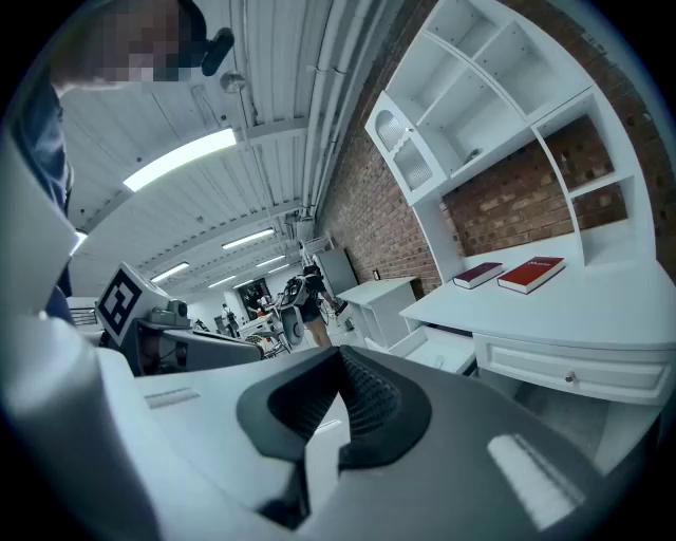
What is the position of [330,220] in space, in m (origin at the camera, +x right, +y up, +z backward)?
(-0.223, 0.885, -3.036)

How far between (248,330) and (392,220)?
9.301ft

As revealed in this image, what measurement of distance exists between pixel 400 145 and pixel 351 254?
207.9 cm

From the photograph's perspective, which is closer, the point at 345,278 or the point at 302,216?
the point at 345,278

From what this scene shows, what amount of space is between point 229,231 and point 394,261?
3062mm

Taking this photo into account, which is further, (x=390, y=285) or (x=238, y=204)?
(x=238, y=204)

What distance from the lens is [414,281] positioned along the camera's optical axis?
1.515 m

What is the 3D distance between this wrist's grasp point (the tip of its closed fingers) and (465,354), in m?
0.686

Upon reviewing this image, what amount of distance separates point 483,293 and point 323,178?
230.9cm

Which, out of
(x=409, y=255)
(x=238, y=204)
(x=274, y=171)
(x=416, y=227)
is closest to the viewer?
(x=416, y=227)

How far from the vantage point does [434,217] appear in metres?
0.880

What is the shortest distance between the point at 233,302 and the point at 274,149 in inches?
149.57

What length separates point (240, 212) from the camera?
2684 mm

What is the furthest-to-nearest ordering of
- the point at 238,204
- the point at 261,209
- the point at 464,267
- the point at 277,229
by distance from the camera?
1. the point at 277,229
2. the point at 261,209
3. the point at 238,204
4. the point at 464,267

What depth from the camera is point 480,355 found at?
369 millimetres

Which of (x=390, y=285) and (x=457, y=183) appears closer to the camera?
(x=457, y=183)

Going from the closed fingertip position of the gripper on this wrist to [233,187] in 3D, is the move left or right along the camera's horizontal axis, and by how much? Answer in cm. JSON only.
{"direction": "left", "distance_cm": 160.8}

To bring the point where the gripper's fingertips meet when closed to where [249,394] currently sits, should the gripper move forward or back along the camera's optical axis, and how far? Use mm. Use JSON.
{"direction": "back", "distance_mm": 65}

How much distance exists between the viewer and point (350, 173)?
1804 millimetres

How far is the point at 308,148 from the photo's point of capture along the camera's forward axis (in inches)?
60.45

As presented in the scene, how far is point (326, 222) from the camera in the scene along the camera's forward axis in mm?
3217

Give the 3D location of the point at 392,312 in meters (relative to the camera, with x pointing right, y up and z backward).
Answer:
(0.445, -0.407, -1.335)

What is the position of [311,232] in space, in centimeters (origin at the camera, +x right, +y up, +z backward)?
(-86.7, 93.5, -445.5)

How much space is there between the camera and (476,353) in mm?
381

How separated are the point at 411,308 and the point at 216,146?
75.60 inches

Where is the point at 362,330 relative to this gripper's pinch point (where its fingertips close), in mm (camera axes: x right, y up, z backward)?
(290, -806, -1929)

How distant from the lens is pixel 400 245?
1.521 m
